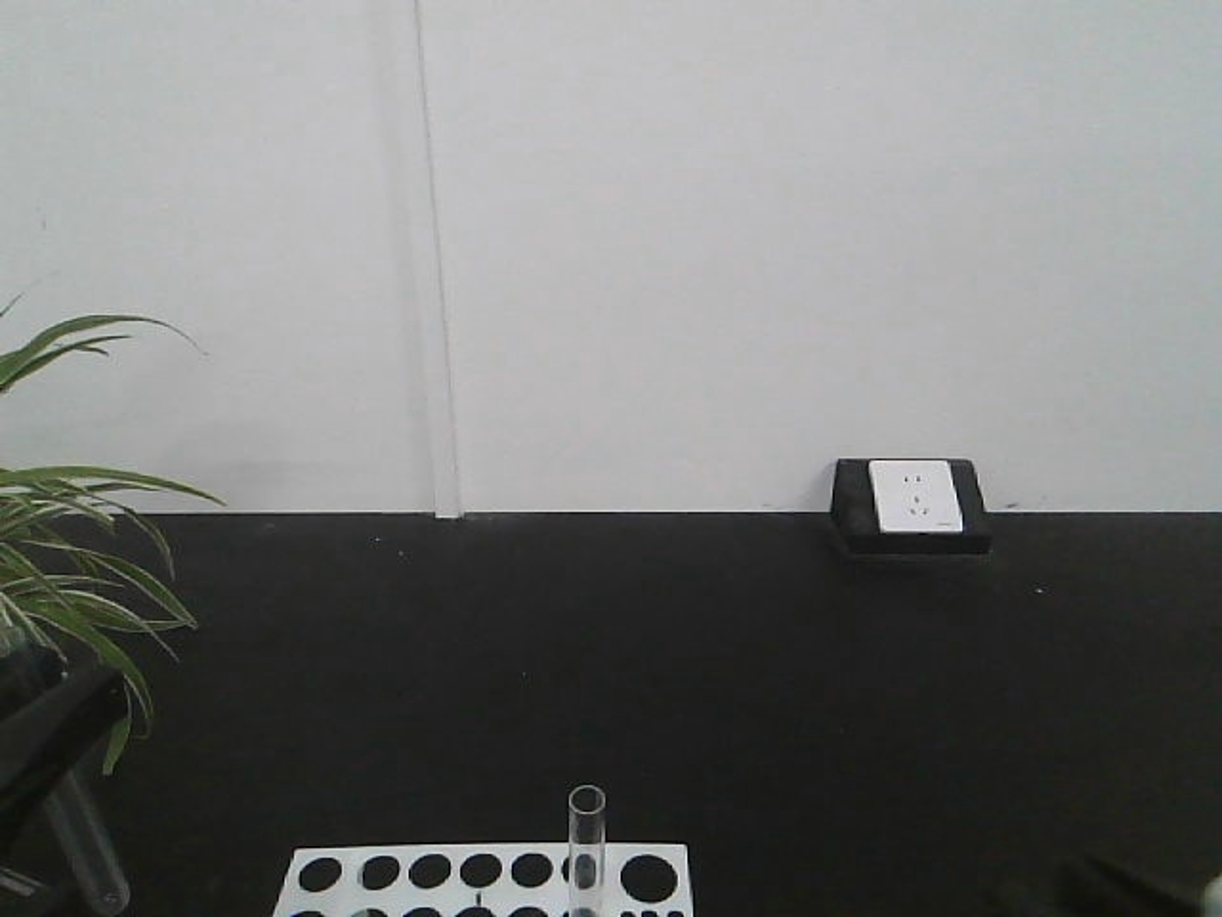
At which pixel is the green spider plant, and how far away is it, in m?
(67, 533), 0.814 m
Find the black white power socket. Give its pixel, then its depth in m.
(877, 505), 0.990 m
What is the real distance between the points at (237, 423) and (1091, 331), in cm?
92.1
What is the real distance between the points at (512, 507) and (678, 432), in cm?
20.7
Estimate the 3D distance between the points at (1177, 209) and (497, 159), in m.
0.667
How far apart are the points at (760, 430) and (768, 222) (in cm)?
22.5
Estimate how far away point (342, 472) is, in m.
1.050
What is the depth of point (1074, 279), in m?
0.960
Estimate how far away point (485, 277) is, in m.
0.958
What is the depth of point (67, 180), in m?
0.920
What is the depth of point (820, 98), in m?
0.889
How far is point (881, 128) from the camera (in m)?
0.901
